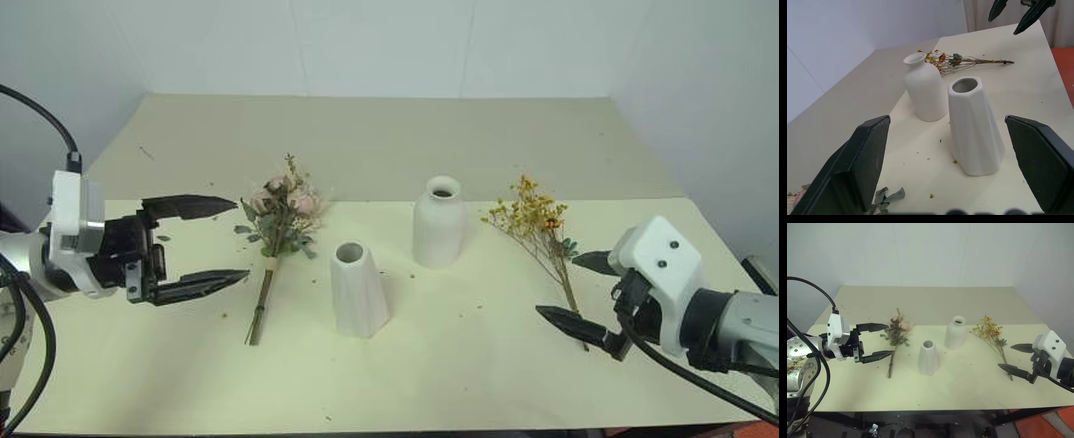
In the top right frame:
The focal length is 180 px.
To pick up the cone vase near column 973, row 130, how wide is it across? Use centimeters. 6.3
